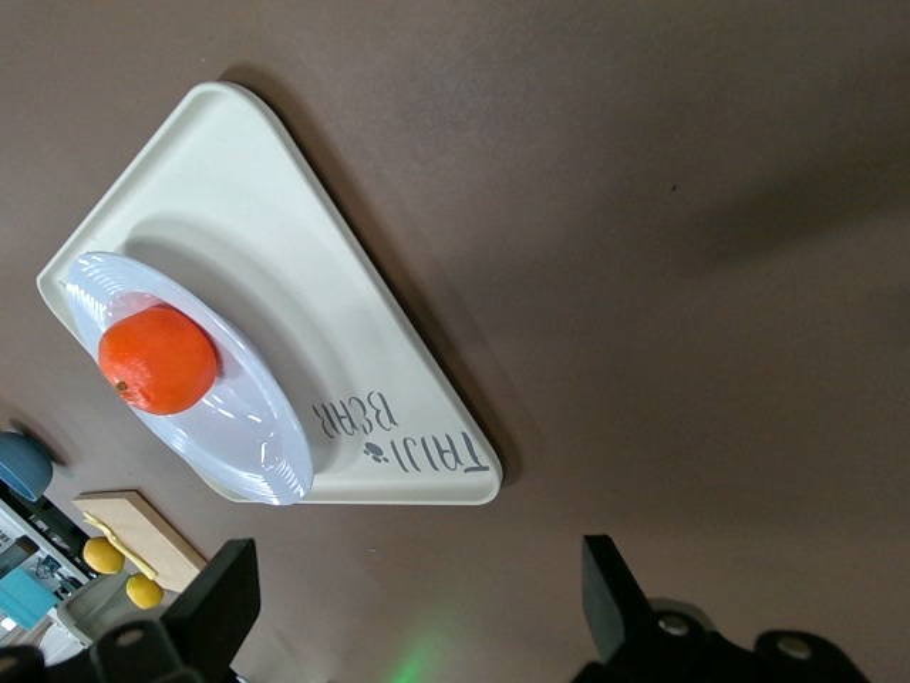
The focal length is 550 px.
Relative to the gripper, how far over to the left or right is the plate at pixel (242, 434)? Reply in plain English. Compared with the fingertips, the plate at pixel (242, 434) sits off to the side by 161 mm to the left.
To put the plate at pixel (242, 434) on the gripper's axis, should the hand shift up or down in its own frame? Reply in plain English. To aim directly at the plate at pixel (242, 434), the end effector must shift, in its own frame, down.
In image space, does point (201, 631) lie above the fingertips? No.
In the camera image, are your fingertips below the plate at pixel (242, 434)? Yes.
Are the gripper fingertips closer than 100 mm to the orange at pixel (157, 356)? no
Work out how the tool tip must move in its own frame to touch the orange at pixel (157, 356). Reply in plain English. The hand-frame displacement from the fingertips to the orange at pixel (157, 356) is 183 mm to the left, 29 mm up and 199 mm forward.
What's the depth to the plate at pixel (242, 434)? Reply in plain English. In this image, the depth of the plate at pixel (242, 434) is roughly 444 mm.
